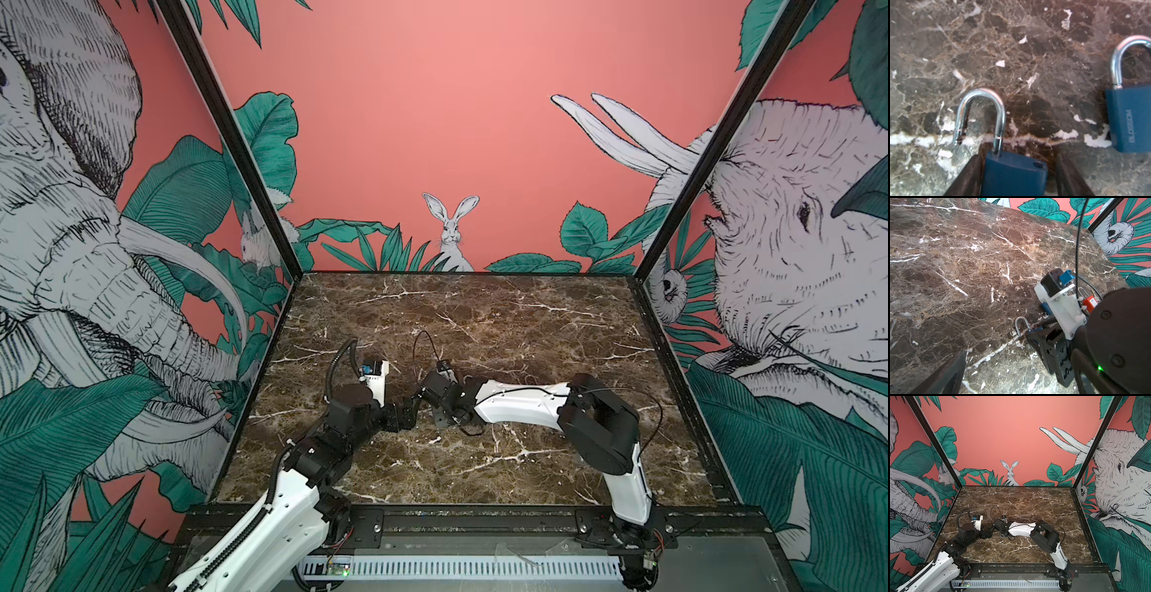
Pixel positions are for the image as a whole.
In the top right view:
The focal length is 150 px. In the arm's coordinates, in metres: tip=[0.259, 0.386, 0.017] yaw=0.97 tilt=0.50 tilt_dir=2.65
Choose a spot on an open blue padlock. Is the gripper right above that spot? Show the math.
Open blue padlock: at (1013, 178)
Spot straight below the gripper: (1015, 162)
Offset right in the image ≈ -0.001 m
Offset up in the image ≈ -0.003 m
Image right, in the arm's axes = (cos(yaw), sin(yaw)) = (cos(0.97), sin(0.97)) = (0.565, 0.825)
Image up, in the arm's axes = (-sin(yaw), cos(yaw)) = (-0.825, 0.565)
Move = offset right * image right + offset up * image up = -0.001 * (0.565, 0.825) + (-0.003) * (-0.825, 0.565) = (0.002, -0.003) m
Target = tip + move = (0.259, 0.386) + (0.002, -0.003) = (0.261, 0.383) m
Distance to move = sqrt(0.002^2 + (-0.003)^2) = 0.004 m
Lined up (within 0.02 m)? 0.004 < 0.02, so yes
